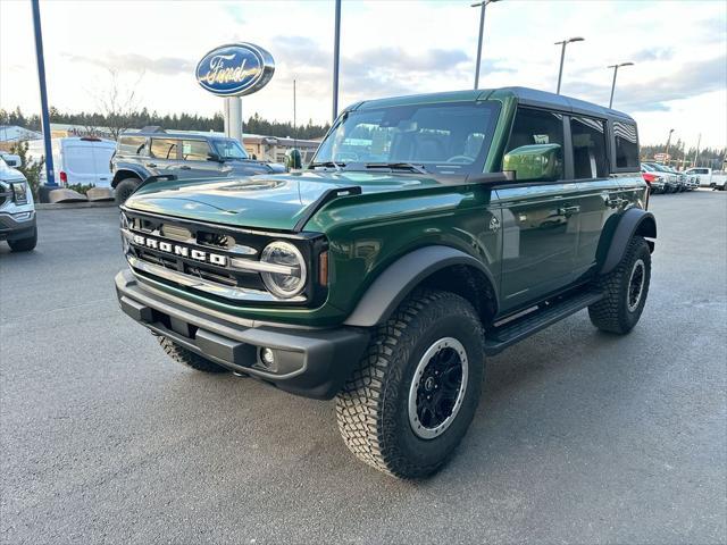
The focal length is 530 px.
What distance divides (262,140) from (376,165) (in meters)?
45.3

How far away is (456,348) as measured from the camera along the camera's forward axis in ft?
8.87

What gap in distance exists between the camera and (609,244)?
14.6ft

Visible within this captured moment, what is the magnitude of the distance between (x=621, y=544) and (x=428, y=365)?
1.10 meters

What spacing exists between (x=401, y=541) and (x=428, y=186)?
1654 mm

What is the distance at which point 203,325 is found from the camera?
7.97 ft

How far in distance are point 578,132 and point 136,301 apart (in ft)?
11.0

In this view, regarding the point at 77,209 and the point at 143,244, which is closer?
the point at 143,244

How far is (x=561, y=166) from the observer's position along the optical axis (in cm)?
379

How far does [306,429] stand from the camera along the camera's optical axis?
3.06 metres

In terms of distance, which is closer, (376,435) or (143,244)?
(376,435)

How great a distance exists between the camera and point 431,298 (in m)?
2.59

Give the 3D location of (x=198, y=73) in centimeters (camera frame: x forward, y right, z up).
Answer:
(1862, -583, 703)

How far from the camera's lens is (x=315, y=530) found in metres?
2.26

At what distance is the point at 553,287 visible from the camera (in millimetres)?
3855

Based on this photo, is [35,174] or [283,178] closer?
[283,178]

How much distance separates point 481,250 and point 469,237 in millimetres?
134

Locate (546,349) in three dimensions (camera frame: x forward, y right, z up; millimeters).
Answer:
(4500, 1563, -653)

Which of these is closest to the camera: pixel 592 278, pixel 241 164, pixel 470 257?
pixel 470 257

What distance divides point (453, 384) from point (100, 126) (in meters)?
34.4

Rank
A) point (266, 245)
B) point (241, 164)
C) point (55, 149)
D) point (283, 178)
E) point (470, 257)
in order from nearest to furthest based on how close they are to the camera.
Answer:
point (266, 245), point (470, 257), point (283, 178), point (241, 164), point (55, 149)

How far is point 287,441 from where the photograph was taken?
2.94m

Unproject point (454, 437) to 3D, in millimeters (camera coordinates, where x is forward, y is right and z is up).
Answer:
(2768, 479, -866)
